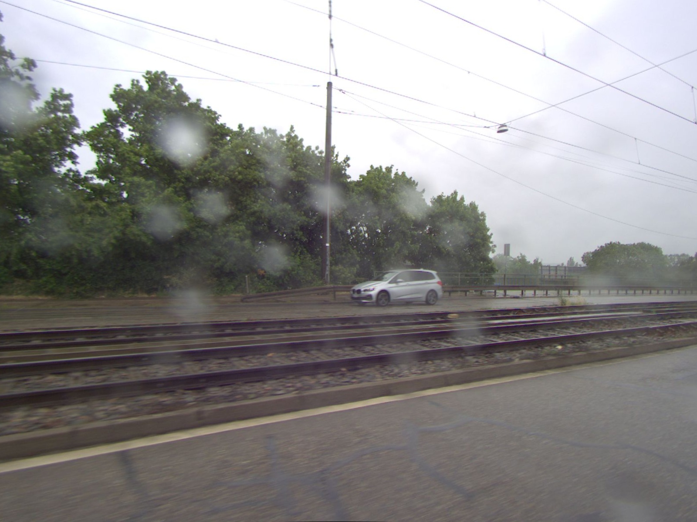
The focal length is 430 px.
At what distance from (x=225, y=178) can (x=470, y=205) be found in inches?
749

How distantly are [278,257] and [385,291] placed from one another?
7.67 meters

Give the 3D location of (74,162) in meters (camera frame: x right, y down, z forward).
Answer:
(-14.45, -4.96, 22.35)

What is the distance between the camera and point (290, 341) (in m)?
7.63

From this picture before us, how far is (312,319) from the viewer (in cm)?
1167

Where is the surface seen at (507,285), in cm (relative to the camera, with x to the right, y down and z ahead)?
(1017, 148, 2766)

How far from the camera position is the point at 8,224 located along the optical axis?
1745cm

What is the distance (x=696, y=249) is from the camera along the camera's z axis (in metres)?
79.1

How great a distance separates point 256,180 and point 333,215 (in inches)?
217

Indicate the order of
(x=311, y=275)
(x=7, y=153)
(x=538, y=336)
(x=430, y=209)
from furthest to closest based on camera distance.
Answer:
(x=430, y=209), (x=311, y=275), (x=7, y=153), (x=538, y=336)

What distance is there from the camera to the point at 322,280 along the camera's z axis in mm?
24955

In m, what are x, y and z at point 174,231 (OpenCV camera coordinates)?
(-8.83, -1.45, 21.61)

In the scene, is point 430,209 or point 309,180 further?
point 430,209

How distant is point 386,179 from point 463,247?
8056 millimetres

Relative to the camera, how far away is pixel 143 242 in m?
18.3

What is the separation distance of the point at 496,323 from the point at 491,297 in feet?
53.5

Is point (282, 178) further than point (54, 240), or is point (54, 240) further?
point (282, 178)

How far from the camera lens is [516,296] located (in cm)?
2732

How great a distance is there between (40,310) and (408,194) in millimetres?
25829

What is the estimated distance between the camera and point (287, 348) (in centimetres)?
695

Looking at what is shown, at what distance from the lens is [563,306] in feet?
53.3

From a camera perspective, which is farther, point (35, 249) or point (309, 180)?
point (309, 180)

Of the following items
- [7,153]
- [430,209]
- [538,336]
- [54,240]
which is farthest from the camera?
[430,209]
